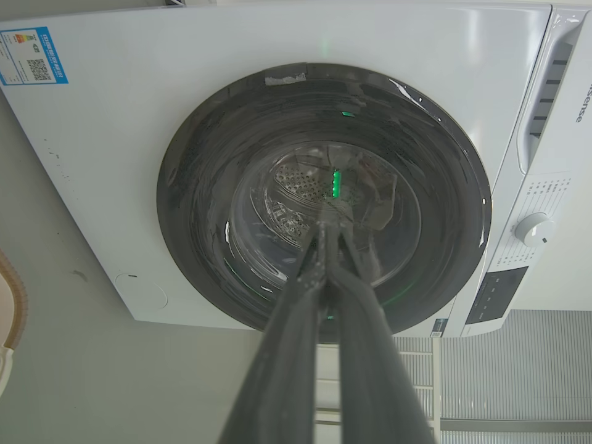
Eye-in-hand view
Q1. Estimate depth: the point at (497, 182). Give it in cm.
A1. 41.5 centimetres

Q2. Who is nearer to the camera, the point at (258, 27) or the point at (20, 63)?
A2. The point at (258, 27)

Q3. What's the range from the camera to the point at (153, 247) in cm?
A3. 60.0 centimetres

